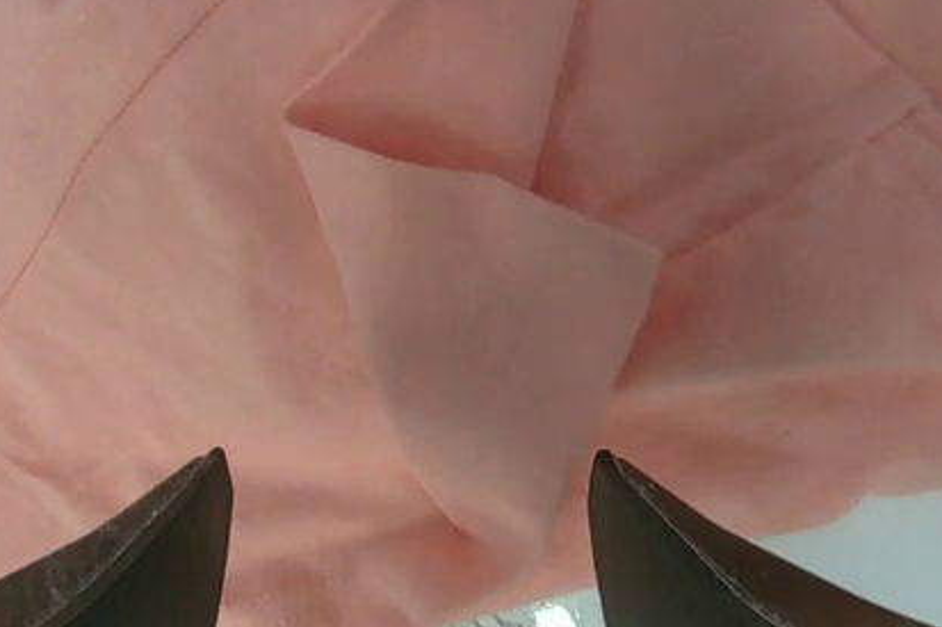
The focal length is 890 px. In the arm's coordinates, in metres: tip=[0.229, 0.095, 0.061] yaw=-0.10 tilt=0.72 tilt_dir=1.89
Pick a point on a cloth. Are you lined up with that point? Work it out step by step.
Cloth: at (407, 158)
Going straight down, the gripper lands at: (460, 430)
Offset right in the picture ≈ -0.012 m
Offset up in the picture ≈ 0.052 m
Picture right, in the arm's axes = (cos(yaw), sin(yaw)) = (cos(-0.10), sin(-0.10)) = (0.995, -0.100)
Picture up, in the arm's axes = (-sin(yaw), cos(yaw)) = (0.100, 0.995)
Move = offset right × picture right + offset up × picture up = -0.012 × (0.995, -0.100) + 0.052 × (0.100, 0.995) = (-0.007, 0.053) m
Target = tip + move = (0.229, 0.095) + (-0.007, 0.053) = (0.222, 0.148) m
Length of the move = √((-0.007)² + 0.053²) = 0.053 m
Lined up (within 0.02 m)? 0.053 ≥ 0.02, so no
